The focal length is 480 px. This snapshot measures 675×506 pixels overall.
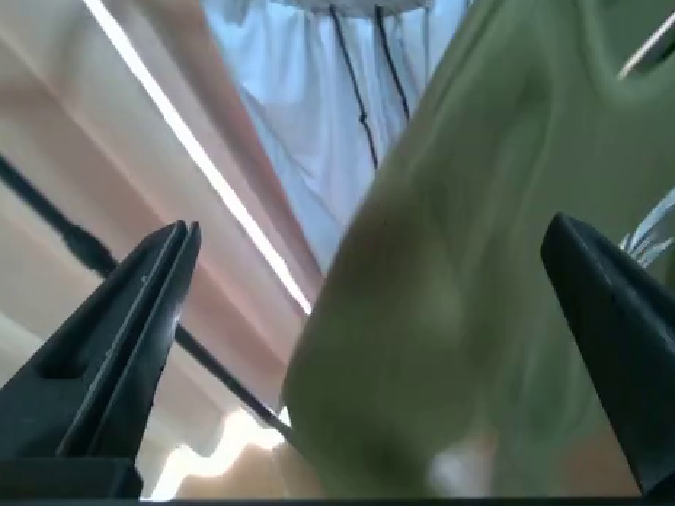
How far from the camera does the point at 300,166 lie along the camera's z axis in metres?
0.730

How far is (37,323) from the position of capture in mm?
736

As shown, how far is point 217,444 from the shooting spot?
4.077ft

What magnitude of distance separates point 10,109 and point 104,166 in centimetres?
12.0

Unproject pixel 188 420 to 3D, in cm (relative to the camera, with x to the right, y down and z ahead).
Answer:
(-35.2, 39.7, 111.8)

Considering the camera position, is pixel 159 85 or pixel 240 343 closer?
pixel 159 85

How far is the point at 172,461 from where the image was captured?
118.1 centimetres

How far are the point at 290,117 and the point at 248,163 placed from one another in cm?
13.6

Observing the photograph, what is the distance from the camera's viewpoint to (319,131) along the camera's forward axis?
0.620 metres

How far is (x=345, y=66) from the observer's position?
50.4 centimetres

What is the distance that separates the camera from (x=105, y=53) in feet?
1.781

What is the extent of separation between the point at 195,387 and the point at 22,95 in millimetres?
771

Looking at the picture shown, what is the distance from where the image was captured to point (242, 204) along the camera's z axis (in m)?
0.767

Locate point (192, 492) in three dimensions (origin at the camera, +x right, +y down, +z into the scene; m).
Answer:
(-0.370, 0.612, 1.206)

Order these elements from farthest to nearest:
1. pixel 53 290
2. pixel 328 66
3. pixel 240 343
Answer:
pixel 240 343, pixel 53 290, pixel 328 66

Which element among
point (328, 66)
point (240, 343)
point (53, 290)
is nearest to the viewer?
point (328, 66)

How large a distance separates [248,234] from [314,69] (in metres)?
0.342

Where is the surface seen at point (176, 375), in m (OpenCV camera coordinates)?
(-0.361, 0.276, 1.066)

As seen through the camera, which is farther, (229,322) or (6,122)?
(229,322)

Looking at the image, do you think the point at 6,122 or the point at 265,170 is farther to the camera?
the point at 265,170

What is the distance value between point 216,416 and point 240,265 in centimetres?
56.3

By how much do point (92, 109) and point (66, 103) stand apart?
0.093 feet

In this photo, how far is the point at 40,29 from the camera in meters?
0.506
